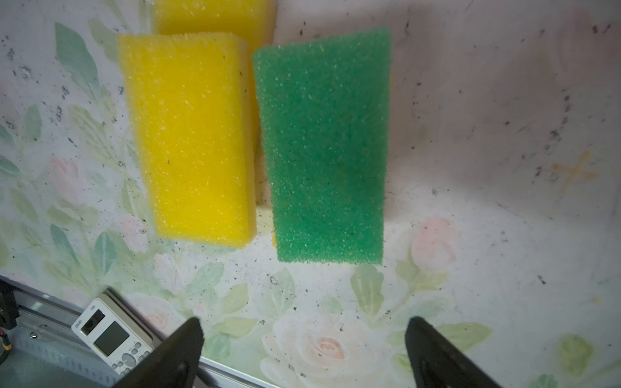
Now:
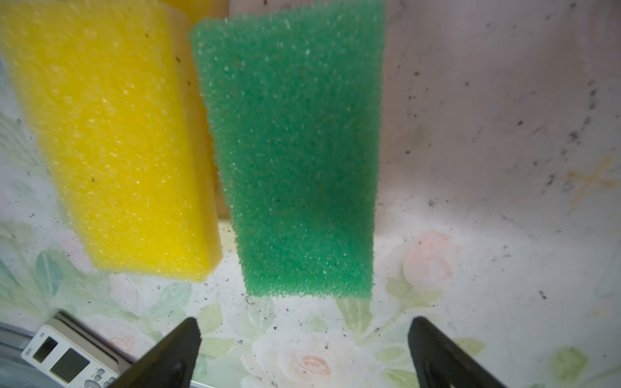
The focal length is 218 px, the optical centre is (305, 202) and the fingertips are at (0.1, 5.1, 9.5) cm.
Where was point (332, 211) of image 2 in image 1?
[350, 188]
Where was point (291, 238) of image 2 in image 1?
[317, 211]
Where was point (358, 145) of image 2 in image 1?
[372, 134]
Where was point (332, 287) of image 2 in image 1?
[349, 255]
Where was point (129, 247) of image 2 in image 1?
[187, 218]
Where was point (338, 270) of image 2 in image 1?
[354, 238]
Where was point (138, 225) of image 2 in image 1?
[197, 199]
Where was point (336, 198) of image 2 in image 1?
[354, 177]
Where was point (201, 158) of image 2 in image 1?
[250, 147]
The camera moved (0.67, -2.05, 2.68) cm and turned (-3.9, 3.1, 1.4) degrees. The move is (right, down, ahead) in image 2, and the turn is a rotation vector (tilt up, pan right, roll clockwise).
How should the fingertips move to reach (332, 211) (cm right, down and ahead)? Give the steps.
Match in image 1: (350, 188)
Lens distortion: small
Corrected for the turn = (350, 188) rotated by (3.9, -3.1, -1.4) degrees = (338, 172)
Parallax in y = 172 - 211 = -39 px
Pixels from centre = 172 - 202 = -30 px
Depth = (focal length * move down - pixels from centre * move ahead) / parallax = (218 * (-2.05) - (-30) * 2.68) / (-39) = (-446.9 - (-80.4)) / (-39) = -366.5 / (-39) = 9.4 cm
Right of the camera = (x - centre x) * depth / focal length = (332 - 305) * 9.4 / 218 = 1.2 cm
Down from the camera = (y - centre y) * depth / focal length = (211 - 202) * 9.4 / 218 = 0.4 cm
From the fingertips = (right, down, depth) - fingertips = (1.2, 0.4, 9.4) - (0.1, 5.1, 9.5) = (1.1, -4.7, -0.1) cm
Would closing now pinch that exact spot? no
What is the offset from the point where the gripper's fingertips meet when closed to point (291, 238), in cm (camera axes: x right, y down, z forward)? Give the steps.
Match in image 1: (317, 211)
Lens distortion: small
Corrected for the turn = (317, 211) rotated by (3.9, -3.1, -1.4) degrees = (305, 196)
Parallax in y = 196 - 238 = -42 px
Pixels from centre = 196 - 202 = -6 px
Depth = (focal length * move down - pixels from centre * move ahead) / parallax = (218 * (-2.05) - (-6) * 2.68) / (-42) = (-446.9 - (-16.08)) / (-42) = -430.82 / (-42) = 10.3 cm
Right of the camera = (x - centre x) * depth / focal length = (291 - 305) * 10.3 / 218 = -0.7 cm
Down from the camera = (y - centre y) * depth / focal length = (238 - 202) * 10.3 / 218 = 1.7 cm
From the fingertips = (right, down, depth) - fingertips = (-0.7, 1.7, 10.3) - (0.1, 5.1, 9.5) = (-0.8, -3.4, 0.8) cm
Would closing now pinch that exact spot? no
